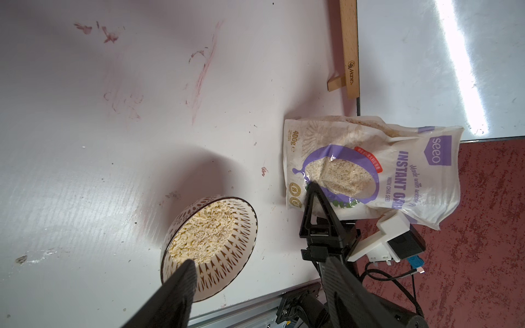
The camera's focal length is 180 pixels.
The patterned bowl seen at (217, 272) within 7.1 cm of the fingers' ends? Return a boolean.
False
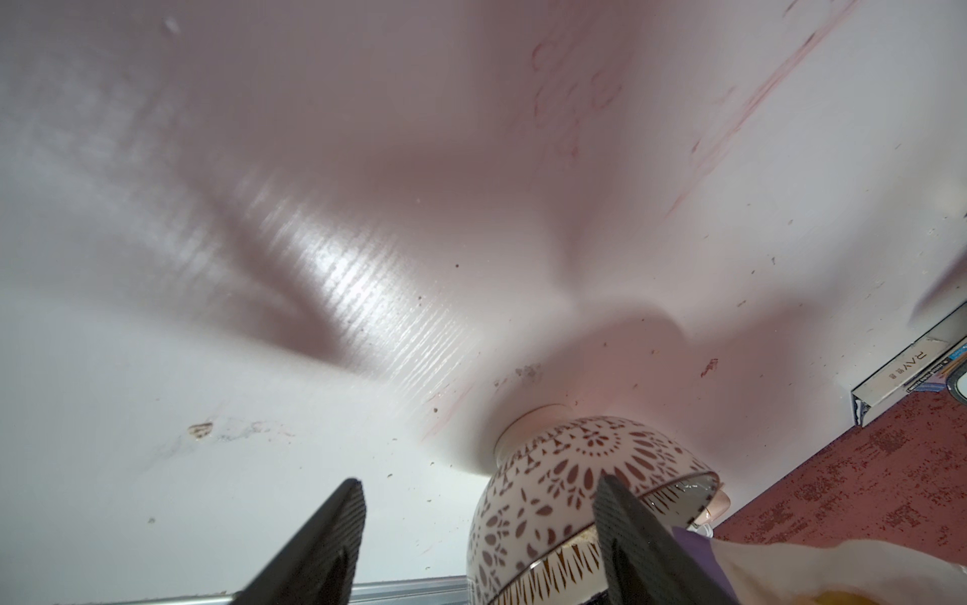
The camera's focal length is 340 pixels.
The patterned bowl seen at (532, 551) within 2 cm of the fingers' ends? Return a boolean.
False
